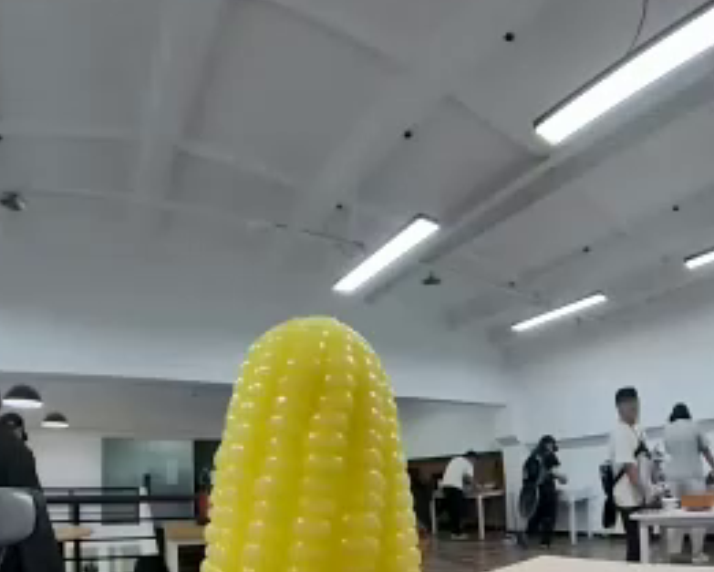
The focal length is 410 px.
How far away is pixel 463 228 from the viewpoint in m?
4.180

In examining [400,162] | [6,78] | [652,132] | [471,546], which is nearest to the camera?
[6,78]

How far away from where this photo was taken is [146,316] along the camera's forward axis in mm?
3781

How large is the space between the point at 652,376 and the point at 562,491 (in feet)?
6.125

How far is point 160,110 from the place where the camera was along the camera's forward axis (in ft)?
9.184

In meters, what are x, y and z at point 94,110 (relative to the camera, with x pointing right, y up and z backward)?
(-1.803, 1.353, -2.658)

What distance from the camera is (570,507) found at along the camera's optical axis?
4.597 metres

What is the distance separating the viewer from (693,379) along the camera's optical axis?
13.494 ft

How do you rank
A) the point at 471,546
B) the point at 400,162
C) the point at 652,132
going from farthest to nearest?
the point at 471,546, the point at 400,162, the point at 652,132

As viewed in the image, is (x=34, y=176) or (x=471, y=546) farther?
(x=471, y=546)

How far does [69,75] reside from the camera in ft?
7.758

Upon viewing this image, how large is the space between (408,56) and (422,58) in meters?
0.087

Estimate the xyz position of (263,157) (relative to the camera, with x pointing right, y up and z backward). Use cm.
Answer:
(-73.8, 107.5, -341.7)

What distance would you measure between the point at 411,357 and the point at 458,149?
9.331 feet

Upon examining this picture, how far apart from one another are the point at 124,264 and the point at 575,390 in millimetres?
5816

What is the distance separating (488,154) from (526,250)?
1.483 m

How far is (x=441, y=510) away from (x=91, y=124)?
21.816 feet

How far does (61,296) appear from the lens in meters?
3.405

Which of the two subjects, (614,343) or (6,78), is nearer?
(6,78)

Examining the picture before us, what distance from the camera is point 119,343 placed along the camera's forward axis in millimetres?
3536

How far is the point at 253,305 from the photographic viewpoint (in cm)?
445.4

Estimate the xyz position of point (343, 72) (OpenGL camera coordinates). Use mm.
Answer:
(-70, 1451, -2809)

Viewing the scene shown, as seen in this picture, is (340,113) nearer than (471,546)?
Yes
